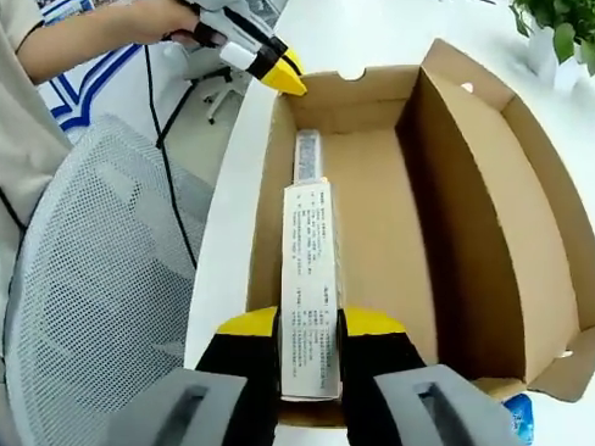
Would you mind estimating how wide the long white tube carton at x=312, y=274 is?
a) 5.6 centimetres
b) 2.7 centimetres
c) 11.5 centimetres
b
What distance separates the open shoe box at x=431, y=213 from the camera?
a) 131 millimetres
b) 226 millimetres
b
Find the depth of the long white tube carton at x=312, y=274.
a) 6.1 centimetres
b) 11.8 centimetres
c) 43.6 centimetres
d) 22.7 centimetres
b
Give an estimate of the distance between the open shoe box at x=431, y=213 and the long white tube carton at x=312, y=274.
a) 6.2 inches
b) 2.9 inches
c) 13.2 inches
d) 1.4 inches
a
